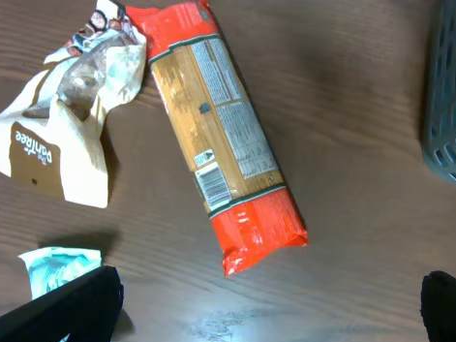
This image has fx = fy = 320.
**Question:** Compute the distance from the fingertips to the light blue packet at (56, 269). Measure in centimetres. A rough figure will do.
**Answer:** The gap from the gripper tips to the light blue packet at (56, 269) is around 27 centimetres.

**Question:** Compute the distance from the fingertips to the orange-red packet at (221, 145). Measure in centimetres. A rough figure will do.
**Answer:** The gap from the gripper tips to the orange-red packet at (221, 145) is around 24 centimetres.

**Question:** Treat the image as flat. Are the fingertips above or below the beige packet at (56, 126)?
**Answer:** The fingertips appear below the beige packet at (56, 126) in the image.

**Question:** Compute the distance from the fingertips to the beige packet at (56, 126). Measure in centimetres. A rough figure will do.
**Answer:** The gap from the gripper tips to the beige packet at (56, 126) is around 30 centimetres.

